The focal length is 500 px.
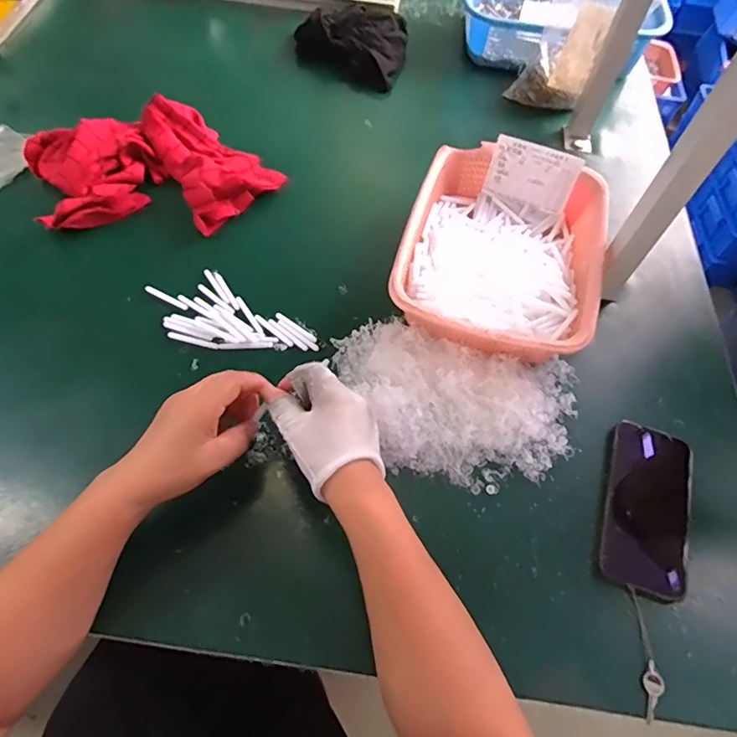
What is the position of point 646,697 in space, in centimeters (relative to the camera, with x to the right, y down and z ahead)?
(22.5, 26.7, 40.5)

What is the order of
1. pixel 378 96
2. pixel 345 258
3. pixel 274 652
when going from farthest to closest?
1. pixel 378 96
2. pixel 345 258
3. pixel 274 652

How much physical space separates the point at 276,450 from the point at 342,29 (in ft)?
2.422

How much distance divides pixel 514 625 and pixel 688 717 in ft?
0.474

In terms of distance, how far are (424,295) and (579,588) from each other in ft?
1.057

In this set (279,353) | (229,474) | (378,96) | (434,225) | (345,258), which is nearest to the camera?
(229,474)

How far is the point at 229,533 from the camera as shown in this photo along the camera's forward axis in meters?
0.468

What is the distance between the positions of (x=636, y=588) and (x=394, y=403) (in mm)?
272

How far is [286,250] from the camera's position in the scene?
0.706 metres

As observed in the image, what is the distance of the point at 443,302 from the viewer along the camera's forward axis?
545 millimetres

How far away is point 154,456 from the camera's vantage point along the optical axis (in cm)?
39.6

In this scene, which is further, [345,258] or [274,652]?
[345,258]

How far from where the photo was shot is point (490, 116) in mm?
823

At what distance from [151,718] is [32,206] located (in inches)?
24.22

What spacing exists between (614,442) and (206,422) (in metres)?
0.402

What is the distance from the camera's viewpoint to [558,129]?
0.802 m

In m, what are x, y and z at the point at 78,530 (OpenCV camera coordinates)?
(-0.222, 0.124, 0.381)

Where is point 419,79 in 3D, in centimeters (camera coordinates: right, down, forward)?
(8.7, -49.7, 86.0)

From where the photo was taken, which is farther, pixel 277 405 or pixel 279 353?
pixel 279 353

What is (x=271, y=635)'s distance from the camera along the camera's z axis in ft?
1.405

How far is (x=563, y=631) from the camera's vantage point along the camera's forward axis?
0.434 meters

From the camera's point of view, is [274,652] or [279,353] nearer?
[274,652]

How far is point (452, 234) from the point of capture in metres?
0.606
